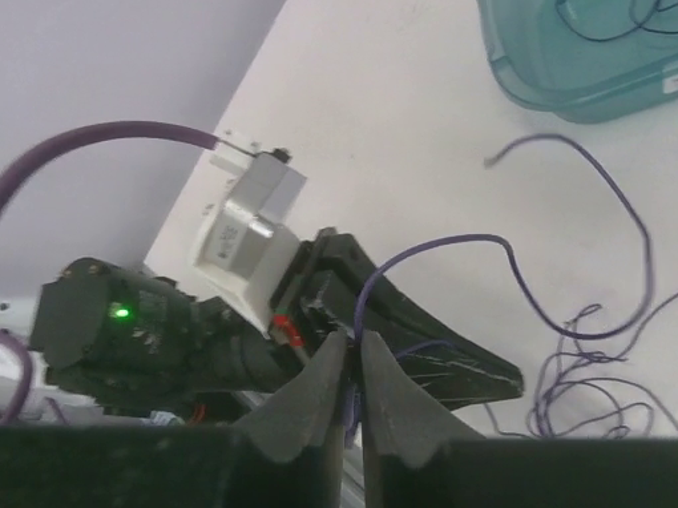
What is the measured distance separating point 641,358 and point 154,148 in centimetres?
74.2

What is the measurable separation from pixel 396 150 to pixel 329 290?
0.39 metres

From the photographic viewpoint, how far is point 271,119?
2.510ft

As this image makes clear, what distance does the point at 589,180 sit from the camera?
465mm

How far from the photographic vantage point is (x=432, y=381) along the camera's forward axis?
0.888 feet

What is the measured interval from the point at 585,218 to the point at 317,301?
32.0 centimetres

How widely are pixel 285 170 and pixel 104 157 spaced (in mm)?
668

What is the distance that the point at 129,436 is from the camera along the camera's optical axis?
0.03 meters

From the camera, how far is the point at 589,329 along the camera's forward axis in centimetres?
42.2

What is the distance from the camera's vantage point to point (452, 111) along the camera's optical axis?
1.905 ft

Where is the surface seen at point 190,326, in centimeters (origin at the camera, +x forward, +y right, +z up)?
(28.7, -8.2, -4.0)

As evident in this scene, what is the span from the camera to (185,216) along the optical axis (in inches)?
31.78

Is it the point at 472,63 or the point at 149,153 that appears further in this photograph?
the point at 149,153

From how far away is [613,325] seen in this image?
0.41 metres

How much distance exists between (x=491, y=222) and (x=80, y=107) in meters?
0.60

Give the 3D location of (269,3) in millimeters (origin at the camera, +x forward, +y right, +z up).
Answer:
(890, -116, 418)

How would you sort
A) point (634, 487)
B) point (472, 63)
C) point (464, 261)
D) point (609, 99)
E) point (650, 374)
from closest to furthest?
point (634, 487) → point (650, 374) → point (609, 99) → point (464, 261) → point (472, 63)

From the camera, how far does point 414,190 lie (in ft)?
1.88

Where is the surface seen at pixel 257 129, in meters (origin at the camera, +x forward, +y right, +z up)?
(0.776, -0.120, 0.182)

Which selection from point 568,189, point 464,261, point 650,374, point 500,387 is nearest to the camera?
point 500,387

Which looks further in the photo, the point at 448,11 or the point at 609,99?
the point at 448,11

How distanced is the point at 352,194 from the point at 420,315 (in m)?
0.37

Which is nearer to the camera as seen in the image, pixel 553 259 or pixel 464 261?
pixel 553 259
